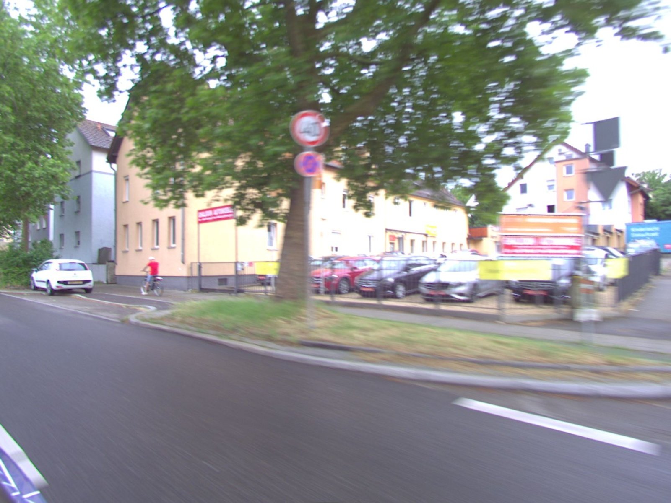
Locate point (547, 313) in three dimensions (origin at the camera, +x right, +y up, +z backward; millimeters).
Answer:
(5565, -1589, -11105)

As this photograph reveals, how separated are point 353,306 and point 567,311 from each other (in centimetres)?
625

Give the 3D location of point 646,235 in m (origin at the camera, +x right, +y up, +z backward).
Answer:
(27.95, 1.37, -38.10)

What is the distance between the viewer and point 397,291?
49.2 ft

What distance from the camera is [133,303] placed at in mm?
15191

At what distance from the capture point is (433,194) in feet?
34.5

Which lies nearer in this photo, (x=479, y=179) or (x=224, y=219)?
(x=479, y=179)

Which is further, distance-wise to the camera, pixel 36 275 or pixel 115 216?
pixel 115 216

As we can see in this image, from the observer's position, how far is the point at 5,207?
24.0 metres

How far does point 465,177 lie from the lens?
1111 centimetres

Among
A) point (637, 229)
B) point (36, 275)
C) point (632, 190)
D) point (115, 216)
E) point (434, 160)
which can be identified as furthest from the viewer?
point (632, 190)

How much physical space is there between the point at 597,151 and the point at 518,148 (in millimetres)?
1487

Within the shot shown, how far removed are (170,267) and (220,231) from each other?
3216 mm

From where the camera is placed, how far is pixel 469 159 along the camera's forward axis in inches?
424

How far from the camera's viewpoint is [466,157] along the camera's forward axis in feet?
35.5

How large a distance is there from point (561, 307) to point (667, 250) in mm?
34594

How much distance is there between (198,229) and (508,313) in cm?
1567

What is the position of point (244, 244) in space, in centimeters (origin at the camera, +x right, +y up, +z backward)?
(-515, 40, -2368)

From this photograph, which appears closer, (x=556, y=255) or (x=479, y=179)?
(x=479, y=179)

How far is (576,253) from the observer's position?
40.1 feet

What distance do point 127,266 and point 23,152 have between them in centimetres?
790

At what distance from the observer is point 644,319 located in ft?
35.1

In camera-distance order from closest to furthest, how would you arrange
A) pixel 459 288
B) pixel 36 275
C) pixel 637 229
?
pixel 459 288, pixel 36 275, pixel 637 229
